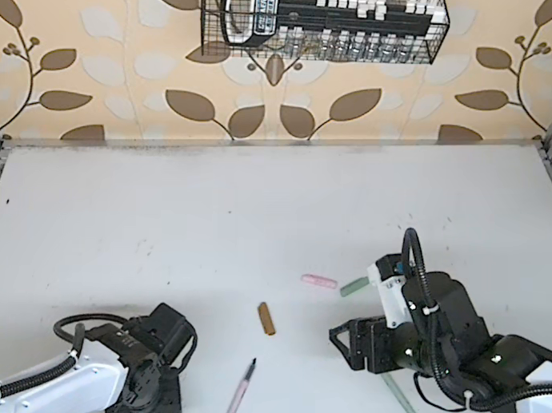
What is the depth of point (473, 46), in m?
1.09
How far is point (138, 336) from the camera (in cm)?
71.4
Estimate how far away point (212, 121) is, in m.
1.23
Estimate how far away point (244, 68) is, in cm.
112.1
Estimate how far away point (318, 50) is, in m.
0.90
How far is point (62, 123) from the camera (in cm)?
122.8
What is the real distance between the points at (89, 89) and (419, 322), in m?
0.79
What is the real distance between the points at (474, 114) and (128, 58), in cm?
69.7
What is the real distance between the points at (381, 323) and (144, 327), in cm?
29.5
